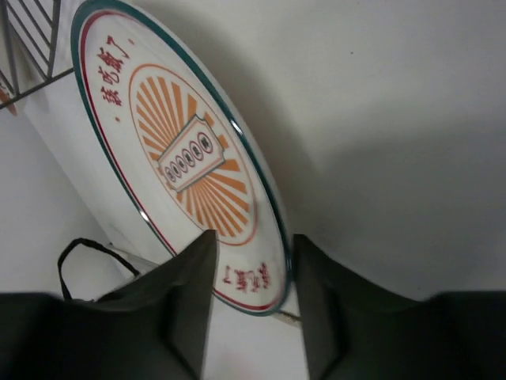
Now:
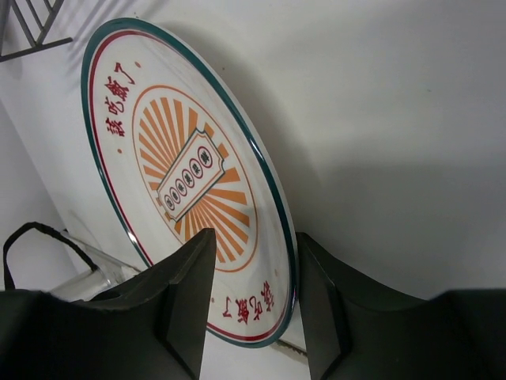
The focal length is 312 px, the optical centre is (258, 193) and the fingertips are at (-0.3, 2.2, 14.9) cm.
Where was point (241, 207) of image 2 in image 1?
[241, 195]
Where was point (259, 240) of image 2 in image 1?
[257, 226]
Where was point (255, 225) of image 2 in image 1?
[254, 212]
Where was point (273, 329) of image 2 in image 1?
[271, 304]
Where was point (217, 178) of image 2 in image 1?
[217, 164]
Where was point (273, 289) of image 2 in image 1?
[271, 271]
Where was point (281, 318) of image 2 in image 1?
[278, 297]
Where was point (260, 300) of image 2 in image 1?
[258, 276]
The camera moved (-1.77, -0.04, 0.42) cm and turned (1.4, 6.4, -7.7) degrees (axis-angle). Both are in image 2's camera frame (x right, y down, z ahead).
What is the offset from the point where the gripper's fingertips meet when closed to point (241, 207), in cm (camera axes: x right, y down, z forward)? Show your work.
In image 1: (241, 195)
Lens distortion: small
Without the rotation = (241, 195) rotated by (-1.4, -6.4, 7.7) degrees = (205, 198)
Disparity in x = 205 - 241 = -36 px
Pixels from centre = 205 - 258 = -53 px
Depth = (focal length · move right - pixels from centre · move ahead) / disparity = (312 · (-1.77) - (-53) · 0.42) / (-36) = (-552.24 - (-22.26)) / (-36) = -529.98 / (-36) = 14.7 cm
Right of the camera = (x - centre x) · depth / focal length = (241 - 258) · 14.7 / 312 = -0.8 cm
Down from the camera = (y - centre y) · depth / focal length = (207 - 193) · 14.7 / 312 = 0.7 cm
Offset = (right, down, depth) - fingertips = (-0.8, 0.7, 14.7) - (-0.3, 2.2, 14.9) = (-0.5, -1.5, -0.2) cm
Between the fingers? maybe
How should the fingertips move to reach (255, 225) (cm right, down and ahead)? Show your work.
In image 1: (254, 212)
Lens distortion: small
Without the rotation = (254, 212) rotated by (-1.4, -6.4, 7.7) degrees = (216, 217)
Disparity in x = 216 - 255 = -39 px
Pixels from centre = 216 - 258 = -42 px
Depth = (focal length · move right - pixels from centre · move ahead) / disparity = (312 · (-1.77) - (-42) · 0.42) / (-39) = (-552.24 - (-17.64)) / (-39) = -534.6 / (-39) = 13.7 cm
Right of the camera = (x - centre x) · depth / focal length = (255 - 258) · 13.7 / 312 = -0.1 cm
Down from the camera = (y - centre y) · depth / focal length = (225 - 193) · 13.7 / 312 = 1.4 cm
Offset = (right, down, depth) - fingertips = (-0.1, 1.4, 13.7) - (-0.3, 2.2, 14.9) = (0.2, -0.8, -1.2) cm
Between the fingers? maybe
